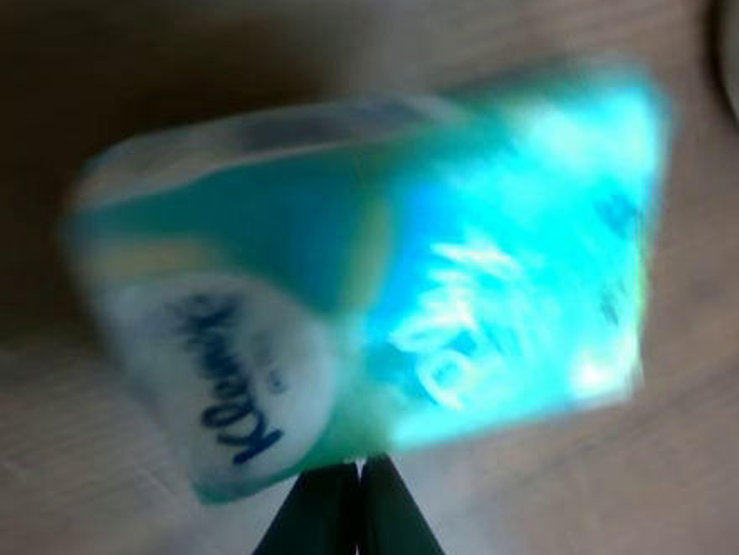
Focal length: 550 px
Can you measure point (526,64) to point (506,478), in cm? 10.1 cm
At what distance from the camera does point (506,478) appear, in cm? 14.1 cm
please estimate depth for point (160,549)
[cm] 11.8 cm
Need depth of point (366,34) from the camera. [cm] 8.3 cm
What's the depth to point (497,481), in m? 0.141 m
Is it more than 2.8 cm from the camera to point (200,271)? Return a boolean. true
